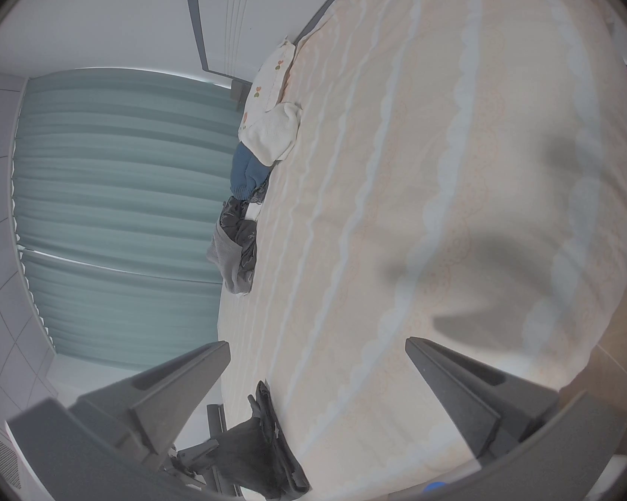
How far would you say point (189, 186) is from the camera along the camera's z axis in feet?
4.422

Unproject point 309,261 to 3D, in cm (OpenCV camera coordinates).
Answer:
(-0.4, 1.4, 24.3)

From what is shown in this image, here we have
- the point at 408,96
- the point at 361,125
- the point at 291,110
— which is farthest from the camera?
the point at 291,110

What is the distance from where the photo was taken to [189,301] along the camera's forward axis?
1.732 metres

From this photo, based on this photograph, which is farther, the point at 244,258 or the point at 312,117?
the point at 244,258

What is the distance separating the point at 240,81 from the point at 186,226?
3.931ft

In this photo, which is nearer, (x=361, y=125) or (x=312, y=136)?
(x=361, y=125)

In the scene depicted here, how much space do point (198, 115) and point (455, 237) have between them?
1.757m

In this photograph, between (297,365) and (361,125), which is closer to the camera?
(361,125)

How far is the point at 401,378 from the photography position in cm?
11.0

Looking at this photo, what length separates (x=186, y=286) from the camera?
65.45 inches

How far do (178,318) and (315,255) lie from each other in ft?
7.233

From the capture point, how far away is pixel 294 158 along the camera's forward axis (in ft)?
1.125

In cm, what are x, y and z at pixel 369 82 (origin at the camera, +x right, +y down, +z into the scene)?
(6.4, -18.9, 17.0)

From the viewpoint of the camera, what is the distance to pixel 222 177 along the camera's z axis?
1437 mm

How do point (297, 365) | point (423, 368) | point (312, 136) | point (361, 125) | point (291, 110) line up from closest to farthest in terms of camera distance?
point (423, 368) → point (361, 125) → point (297, 365) → point (312, 136) → point (291, 110)

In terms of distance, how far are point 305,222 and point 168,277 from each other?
1886 millimetres

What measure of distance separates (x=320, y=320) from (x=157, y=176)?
1.710 meters

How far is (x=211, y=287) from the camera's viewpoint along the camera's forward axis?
1.782 m

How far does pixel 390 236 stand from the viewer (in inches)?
5.41

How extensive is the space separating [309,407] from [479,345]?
0.689 feet

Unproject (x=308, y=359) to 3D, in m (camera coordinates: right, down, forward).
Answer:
(-0.006, 0.132, 0.217)

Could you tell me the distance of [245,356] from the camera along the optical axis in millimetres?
509
